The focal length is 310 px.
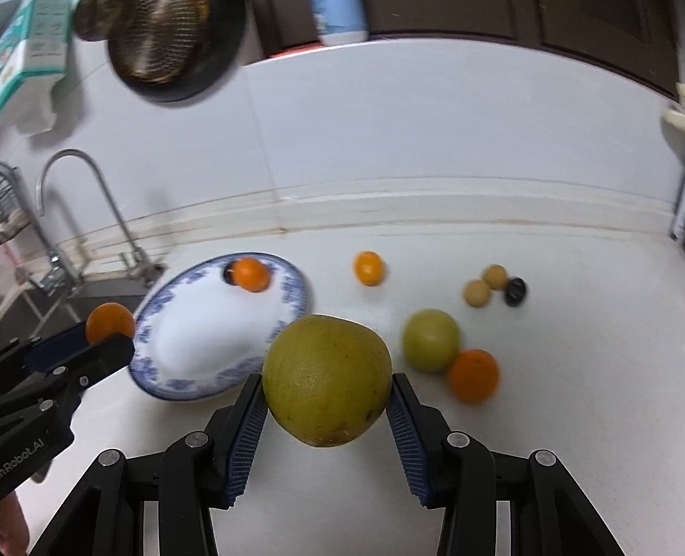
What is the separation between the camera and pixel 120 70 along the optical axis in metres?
0.27

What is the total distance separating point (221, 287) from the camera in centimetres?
35.5

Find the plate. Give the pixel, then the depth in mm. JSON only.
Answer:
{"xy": [200, 339], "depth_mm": 294}

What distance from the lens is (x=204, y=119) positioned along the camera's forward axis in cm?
35.8

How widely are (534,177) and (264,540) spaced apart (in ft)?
1.61

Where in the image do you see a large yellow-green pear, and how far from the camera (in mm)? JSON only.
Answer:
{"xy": [327, 379], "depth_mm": 90}

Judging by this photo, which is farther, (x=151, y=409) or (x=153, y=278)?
(x=153, y=278)

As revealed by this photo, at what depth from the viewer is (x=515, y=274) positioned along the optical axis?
30.8 centimetres

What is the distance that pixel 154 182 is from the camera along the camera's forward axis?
426 mm

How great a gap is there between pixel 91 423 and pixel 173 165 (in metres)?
0.38

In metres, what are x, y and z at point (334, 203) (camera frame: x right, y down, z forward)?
(-0.010, -0.101, 0.413)

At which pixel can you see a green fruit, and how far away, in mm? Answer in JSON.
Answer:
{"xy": [432, 340], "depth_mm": 216}

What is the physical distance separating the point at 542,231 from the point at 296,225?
1.156ft

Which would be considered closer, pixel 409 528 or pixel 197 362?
pixel 409 528

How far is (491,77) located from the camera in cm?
28.3

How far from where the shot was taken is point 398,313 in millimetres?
290

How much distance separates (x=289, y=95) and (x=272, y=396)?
0.36 meters

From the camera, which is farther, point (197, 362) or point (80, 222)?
point (80, 222)

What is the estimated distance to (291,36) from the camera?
1.088 feet

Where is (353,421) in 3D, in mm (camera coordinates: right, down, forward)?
(4, 45, 90)

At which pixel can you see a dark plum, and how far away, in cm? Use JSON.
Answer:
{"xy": [515, 291], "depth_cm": 26.3}
